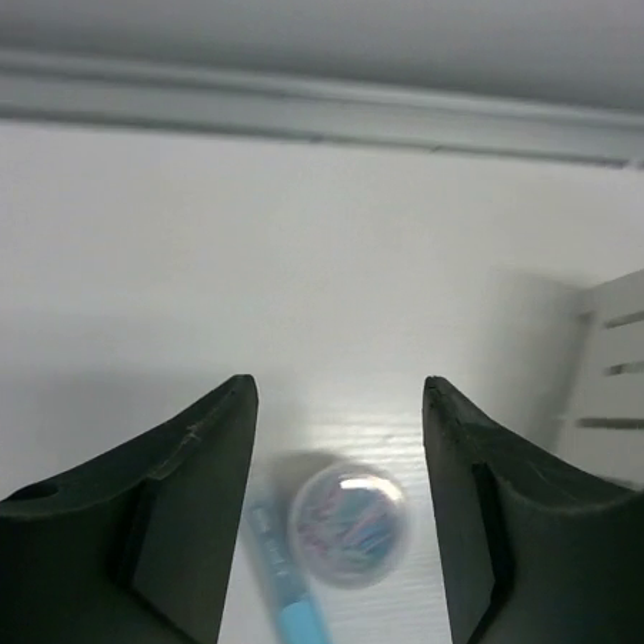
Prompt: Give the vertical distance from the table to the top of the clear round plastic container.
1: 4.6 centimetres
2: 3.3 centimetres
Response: 1

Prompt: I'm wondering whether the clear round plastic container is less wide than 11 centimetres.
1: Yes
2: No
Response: 1

